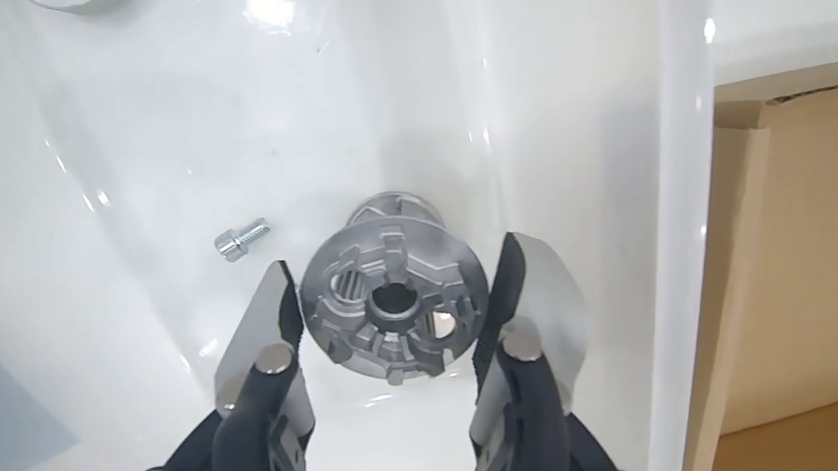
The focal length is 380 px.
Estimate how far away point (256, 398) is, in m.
0.078
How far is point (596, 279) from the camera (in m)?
0.182
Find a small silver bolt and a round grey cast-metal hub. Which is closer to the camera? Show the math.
Small silver bolt: at (231, 244), depth ≈ 17.0 cm
Round grey cast-metal hub: at (395, 292), depth ≈ 11.3 cm
Compare the depths: 11.3 < 17.0
Closer to the camera: round grey cast-metal hub
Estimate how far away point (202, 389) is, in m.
0.206
